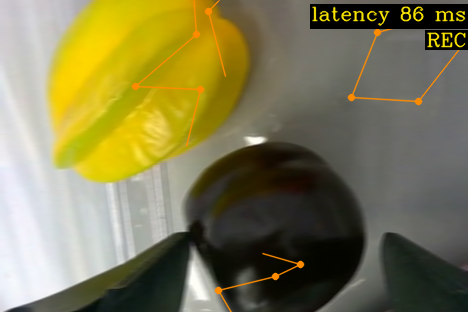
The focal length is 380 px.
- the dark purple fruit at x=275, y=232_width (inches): 2.2
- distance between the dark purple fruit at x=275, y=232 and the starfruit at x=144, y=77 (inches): 2.6
